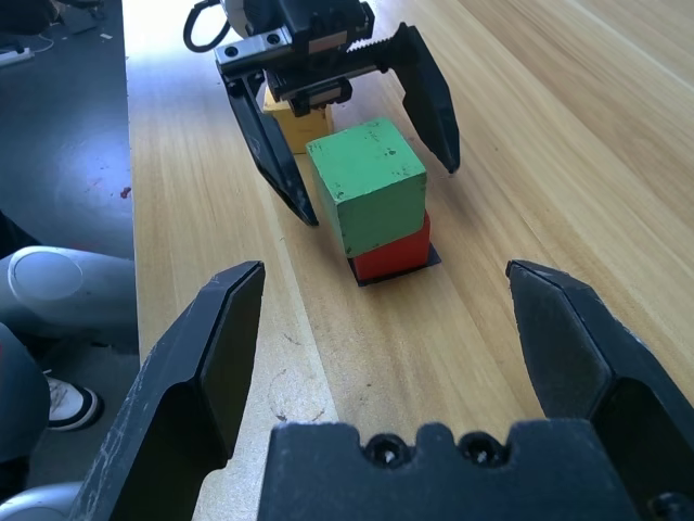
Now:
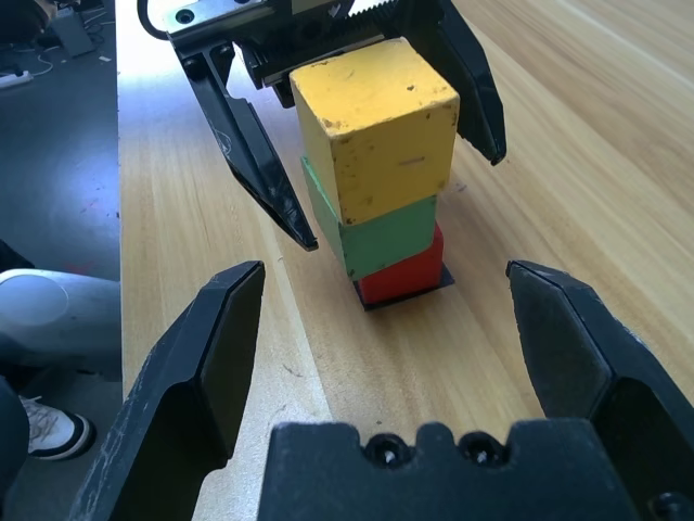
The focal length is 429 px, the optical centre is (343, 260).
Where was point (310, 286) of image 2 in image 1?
[309, 263]
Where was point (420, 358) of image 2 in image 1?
[407, 329]
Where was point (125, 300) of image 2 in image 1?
[139, 274]
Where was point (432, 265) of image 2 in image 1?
[420, 246]
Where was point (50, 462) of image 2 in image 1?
[60, 433]
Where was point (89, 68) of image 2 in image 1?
[91, 47]
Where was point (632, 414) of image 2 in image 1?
on the gripper
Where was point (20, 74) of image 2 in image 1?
[20, 51]
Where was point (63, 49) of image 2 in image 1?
[64, 26]
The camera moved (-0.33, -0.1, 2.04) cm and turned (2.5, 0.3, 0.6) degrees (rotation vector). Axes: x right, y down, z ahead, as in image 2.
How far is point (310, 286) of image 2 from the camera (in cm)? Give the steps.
Match in image 1: (309, 263)
Lens distortion: small
Without the rotation = (309, 263) rotated by (-2.5, -0.3, -0.6) degrees = (307, 282)
Disparity in y = 282 - 286 = -4 px, too small to triangulate
Depth: about 22.7 cm
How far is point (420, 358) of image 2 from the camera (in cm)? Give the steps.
Match in image 1: (407, 329)
Lens distortion: small
Without the rotation = (407, 329) rotated by (-2.5, -0.3, -0.6) degrees = (406, 348)
Disparity in x = 406 - 420 = -14 px
Pixels from centre = 406 - 343 = 63 px
Depth = (focal length * move right - pixels from centre * move ahead) / disparity = (429 * (-0.33) - 63 * 2.04) / (-14) = (-141.57 - 128.52) / (-14) = -270.09 / (-14) = 19.3 cm
